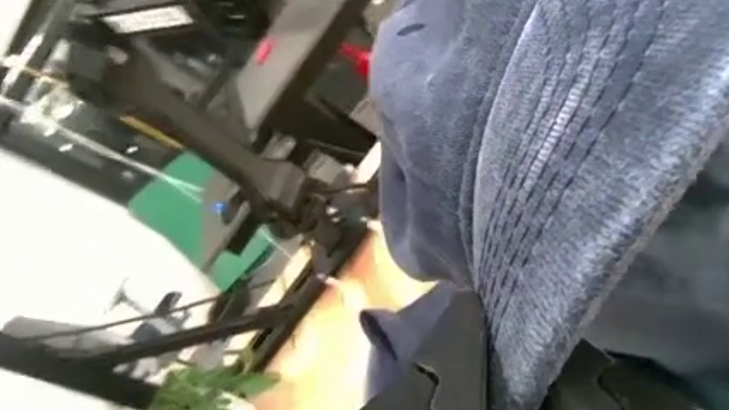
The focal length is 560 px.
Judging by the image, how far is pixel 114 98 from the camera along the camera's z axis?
2.135 feet

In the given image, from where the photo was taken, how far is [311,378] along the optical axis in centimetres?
75.8

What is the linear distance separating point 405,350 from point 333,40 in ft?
2.720

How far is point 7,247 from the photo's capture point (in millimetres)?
3349

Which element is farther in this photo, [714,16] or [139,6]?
[139,6]

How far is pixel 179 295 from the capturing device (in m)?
3.679

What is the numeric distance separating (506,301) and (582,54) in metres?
0.040

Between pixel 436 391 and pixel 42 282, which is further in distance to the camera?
pixel 42 282

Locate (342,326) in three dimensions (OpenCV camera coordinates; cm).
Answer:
(-2.7, 16.5, 75.9)

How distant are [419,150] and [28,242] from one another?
12.498 ft

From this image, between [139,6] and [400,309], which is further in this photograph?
[400,309]

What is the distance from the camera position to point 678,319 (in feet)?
0.798

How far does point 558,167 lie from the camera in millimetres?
80

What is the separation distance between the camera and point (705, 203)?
0.239m

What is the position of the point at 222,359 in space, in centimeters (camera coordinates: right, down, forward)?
(-21.1, 23.5, 87.5)

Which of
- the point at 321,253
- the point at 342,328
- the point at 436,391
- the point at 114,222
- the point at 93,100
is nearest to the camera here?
the point at 436,391

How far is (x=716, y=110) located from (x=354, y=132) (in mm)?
1245

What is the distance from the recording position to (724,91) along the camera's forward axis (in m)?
0.061

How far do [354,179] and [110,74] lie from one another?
42.7cm

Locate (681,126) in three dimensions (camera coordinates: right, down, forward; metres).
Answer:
(0.039, -0.010, 0.064)

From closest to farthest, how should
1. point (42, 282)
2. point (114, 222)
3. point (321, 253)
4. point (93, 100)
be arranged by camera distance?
point (93, 100) → point (321, 253) → point (42, 282) → point (114, 222)

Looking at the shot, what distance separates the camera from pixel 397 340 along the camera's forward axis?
0.527 metres

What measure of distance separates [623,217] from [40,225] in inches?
156.94
